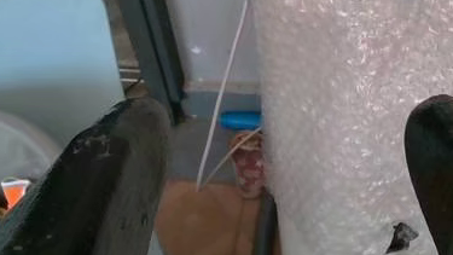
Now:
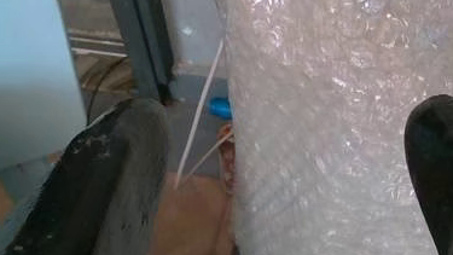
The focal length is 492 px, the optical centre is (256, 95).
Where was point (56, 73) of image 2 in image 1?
[103, 70]
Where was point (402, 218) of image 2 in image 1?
[397, 123]
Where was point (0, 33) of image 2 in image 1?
[59, 36]
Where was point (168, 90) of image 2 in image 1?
[180, 107]
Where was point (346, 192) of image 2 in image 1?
[353, 109]
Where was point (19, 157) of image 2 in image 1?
hidden
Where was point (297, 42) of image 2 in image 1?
out of view
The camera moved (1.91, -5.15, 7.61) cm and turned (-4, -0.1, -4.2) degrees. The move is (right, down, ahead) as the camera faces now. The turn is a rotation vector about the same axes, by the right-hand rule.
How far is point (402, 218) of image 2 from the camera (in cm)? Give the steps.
In image 1: (397, 123)
Lens distortion: small
Without the rotation = (397, 123) rotated by (4, 0.1, 4.2) degrees = (396, 99)
Parallax in y = 99 - 218 = -119 px
Pixels from centre = 99 - 95 = 4 px
Depth = (focal length * move down - pixels from centre * move ahead) / parallax = (492 * (-5.15) - 4 * 7.61) / (-119) = (-2533.8 - 30.44) / (-119) = -2564.24 / (-119) = 21.5 cm
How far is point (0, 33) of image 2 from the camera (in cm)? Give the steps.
In image 1: (59, 36)
Lens distortion: small
Without the rotation = (59, 36) rotated by (4, 0.1, 4.2) degrees = (64, -14)
Parallax in x = 64 - 0 = 64 px
Pixels from centre = 64 - 256 = -192 px
Depth = (focal length * move right - pixels from centre * move ahead) / parallax = (492 * 1.91 - (-192) * 7.61) / 64 = (939.72 - (-1461.12)) / 64 = 2400.84 / 64 = 37.5 cm
